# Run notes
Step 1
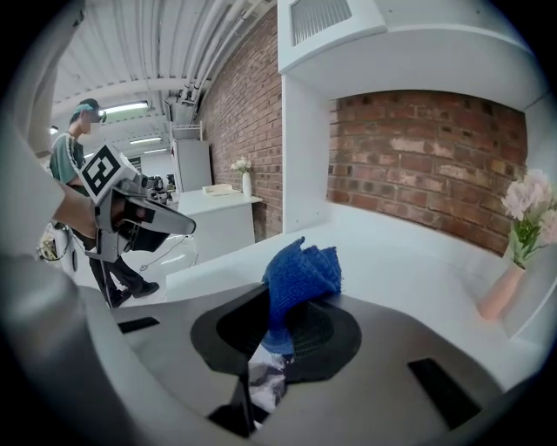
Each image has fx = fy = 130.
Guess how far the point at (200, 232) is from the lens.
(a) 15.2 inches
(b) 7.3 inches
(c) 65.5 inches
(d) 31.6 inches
d
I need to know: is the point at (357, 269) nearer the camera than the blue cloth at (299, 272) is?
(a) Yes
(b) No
b
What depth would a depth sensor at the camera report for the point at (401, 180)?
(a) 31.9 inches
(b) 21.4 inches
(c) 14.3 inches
c
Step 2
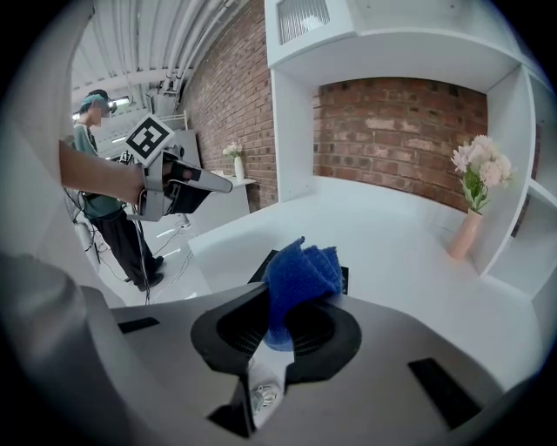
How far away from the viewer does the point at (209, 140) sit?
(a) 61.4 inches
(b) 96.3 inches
a
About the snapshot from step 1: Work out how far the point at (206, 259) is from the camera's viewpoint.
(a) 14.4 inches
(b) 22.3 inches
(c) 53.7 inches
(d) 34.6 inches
d
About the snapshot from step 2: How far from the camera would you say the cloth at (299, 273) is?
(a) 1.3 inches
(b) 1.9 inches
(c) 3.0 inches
c
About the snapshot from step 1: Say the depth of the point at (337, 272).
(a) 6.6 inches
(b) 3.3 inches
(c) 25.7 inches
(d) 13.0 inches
b
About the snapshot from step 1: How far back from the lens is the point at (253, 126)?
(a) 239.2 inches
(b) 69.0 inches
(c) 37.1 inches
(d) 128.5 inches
c
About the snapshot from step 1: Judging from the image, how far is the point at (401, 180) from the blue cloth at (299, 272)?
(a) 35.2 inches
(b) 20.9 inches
b
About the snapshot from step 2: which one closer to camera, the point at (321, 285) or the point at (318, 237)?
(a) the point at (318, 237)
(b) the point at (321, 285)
b
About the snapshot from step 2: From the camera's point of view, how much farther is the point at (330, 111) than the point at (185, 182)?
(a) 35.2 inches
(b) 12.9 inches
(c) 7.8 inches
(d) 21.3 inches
b
